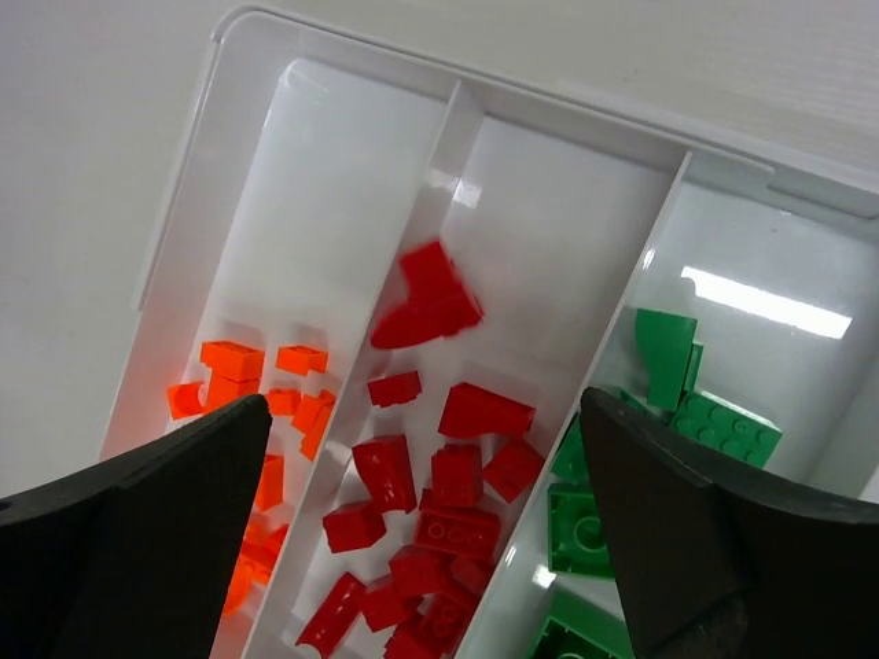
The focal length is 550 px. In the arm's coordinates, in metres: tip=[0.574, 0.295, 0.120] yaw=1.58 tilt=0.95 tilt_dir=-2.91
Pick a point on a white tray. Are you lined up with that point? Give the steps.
White tray: at (344, 151)
Spot straight below the gripper: (477, 390)
Offset right in the image ≈ -0.060 m
Offset up in the image ≈ 0.104 m
Image right, in the arm's axes = (cos(yaw), sin(yaw)) = (cos(1.58), sin(1.58)) = (-0.009, 1.000)
Image up, in the arm's axes = (-sin(yaw), cos(yaw)) = (-1.000, -0.009)
Move = offset right * image right + offset up * image up = -0.060 * (-0.009, 1.000) + 0.104 * (-1.000, -0.009) = (-0.103, -0.061) m
Goal = tip + move = (0.574, 0.295) + (-0.103, -0.061) = (0.471, 0.234) m
Distance to move = sqrt((-0.103)^2 + (-0.061)^2) = 0.120 m
Lined up (within 0.02 m)? 0.120 >= 0.02, so no
